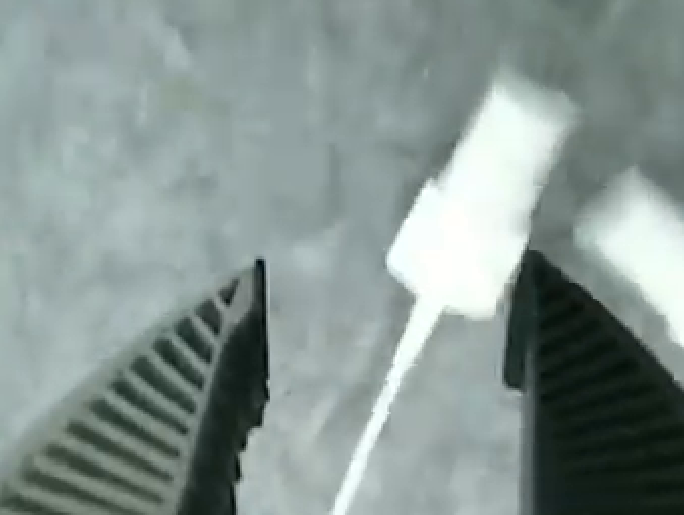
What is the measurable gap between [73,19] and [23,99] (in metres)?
0.02

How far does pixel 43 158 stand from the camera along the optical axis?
20.8 centimetres

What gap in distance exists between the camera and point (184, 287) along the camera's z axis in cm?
20.5

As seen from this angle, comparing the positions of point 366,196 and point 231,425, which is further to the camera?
point 366,196

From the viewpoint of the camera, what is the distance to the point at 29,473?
93 mm

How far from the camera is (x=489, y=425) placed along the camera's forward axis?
0.20 meters

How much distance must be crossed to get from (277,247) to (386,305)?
0.03m

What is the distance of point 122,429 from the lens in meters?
0.10

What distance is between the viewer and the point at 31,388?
22.3 cm

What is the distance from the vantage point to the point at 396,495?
203 millimetres

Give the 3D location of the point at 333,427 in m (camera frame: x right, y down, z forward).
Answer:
(-0.002, 0.037, 0.203)

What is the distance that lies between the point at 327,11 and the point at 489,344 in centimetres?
7.7

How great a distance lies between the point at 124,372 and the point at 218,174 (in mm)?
91

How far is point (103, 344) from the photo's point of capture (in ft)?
0.70

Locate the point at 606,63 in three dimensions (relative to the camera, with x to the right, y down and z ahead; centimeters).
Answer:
(5.1, -3.8, 17.4)

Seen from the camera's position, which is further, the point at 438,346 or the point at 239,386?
the point at 438,346

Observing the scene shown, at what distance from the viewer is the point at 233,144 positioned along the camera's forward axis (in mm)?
193

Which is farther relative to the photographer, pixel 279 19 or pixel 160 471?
pixel 279 19

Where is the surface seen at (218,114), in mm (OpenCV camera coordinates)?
(-26, -31, 193)

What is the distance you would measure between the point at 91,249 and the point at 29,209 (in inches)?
0.73
